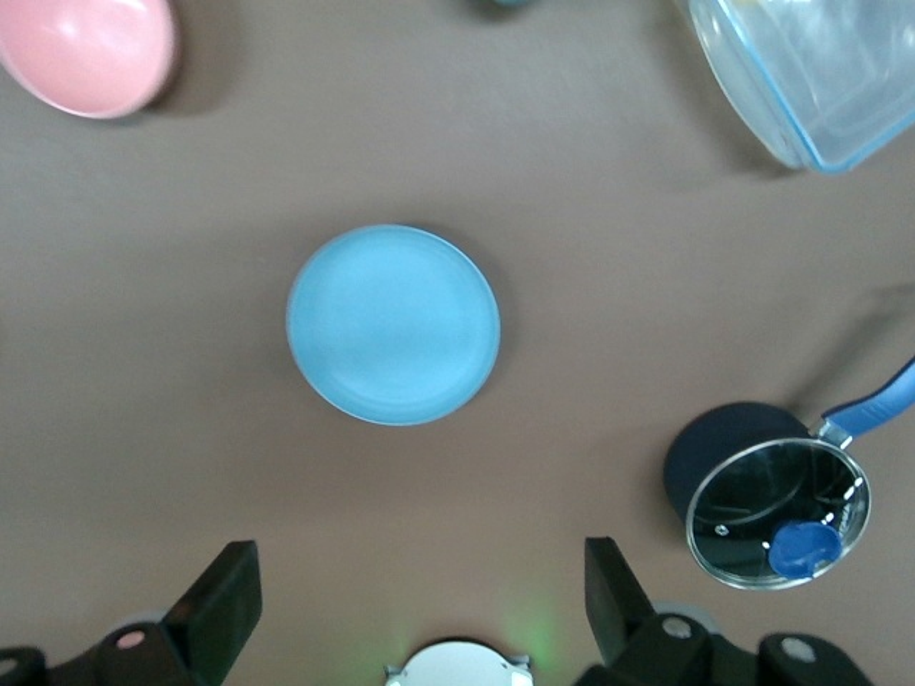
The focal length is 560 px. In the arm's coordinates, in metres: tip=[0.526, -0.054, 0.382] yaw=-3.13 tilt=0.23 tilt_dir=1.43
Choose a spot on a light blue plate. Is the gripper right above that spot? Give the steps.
Light blue plate: pixel (392, 315)
Going straight down, the gripper lands at: (459, 272)
Offset right in the picture ≈ -0.066 m
Offset up in the picture ≈ -0.041 m
Picture right, in the arm's axes = (cos(yaw), sin(yaw)) = (cos(-3.13), sin(-3.13)) = (-1.000, -0.012)
Picture up, in the arm's axes = (-sin(yaw), cos(yaw)) = (0.012, -1.000)
Move = offset right × picture right + offset up × picture up = -0.066 × (-1.000, -0.012) + (-0.041) × (0.012, -1.000) = (0.066, 0.042) m
Goal = tip + move = (0.526, -0.054) + (0.066, 0.042) = (0.592, -0.012) m
Distance to move = √(0.066² + 0.042²) = 0.078 m
Lined up (within 0.02 m)? 0.078 ≥ 0.02, so no
